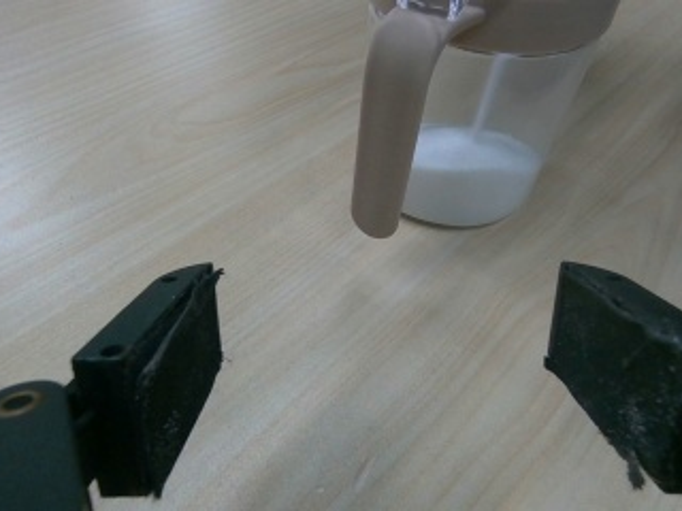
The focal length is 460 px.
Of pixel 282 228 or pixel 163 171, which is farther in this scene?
pixel 163 171

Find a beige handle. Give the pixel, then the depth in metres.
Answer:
[388, 118], 0.124 metres

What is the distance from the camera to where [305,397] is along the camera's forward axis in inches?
5.55

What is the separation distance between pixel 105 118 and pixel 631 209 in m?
0.254

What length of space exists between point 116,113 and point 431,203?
0.167 m

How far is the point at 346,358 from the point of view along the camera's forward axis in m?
0.150

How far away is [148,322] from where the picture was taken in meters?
0.072

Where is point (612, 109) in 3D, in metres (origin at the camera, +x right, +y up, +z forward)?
(0.155, 0.083, 0.258)

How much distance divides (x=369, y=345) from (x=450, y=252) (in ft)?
0.178

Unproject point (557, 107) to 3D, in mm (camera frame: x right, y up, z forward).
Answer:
(75, 51, 158)

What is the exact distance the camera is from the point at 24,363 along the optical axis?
0.145 m

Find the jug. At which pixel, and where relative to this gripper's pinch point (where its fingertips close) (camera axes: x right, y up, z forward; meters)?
(478,150), offset (0.036, 0.043, 0.048)

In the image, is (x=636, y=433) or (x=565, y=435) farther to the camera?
(x=565, y=435)

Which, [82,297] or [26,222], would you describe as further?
[26,222]

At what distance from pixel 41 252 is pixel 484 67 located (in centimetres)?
17.0

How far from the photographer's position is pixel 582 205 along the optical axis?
20.3cm

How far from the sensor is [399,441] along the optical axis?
13.2cm

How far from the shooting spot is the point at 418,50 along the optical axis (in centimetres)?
11.3

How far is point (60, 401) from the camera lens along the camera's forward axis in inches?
2.41
